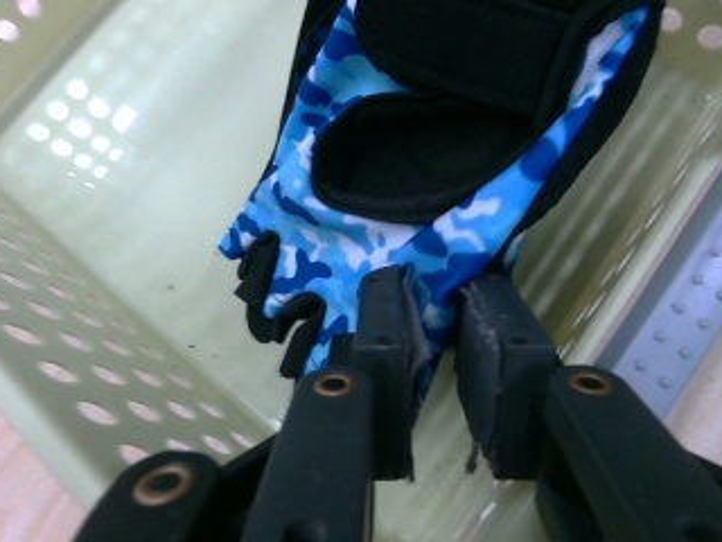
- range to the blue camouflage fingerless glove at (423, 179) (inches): 3.8
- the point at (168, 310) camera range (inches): 7.6
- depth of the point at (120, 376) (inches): 5.4
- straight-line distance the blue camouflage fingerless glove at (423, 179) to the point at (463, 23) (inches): 1.3
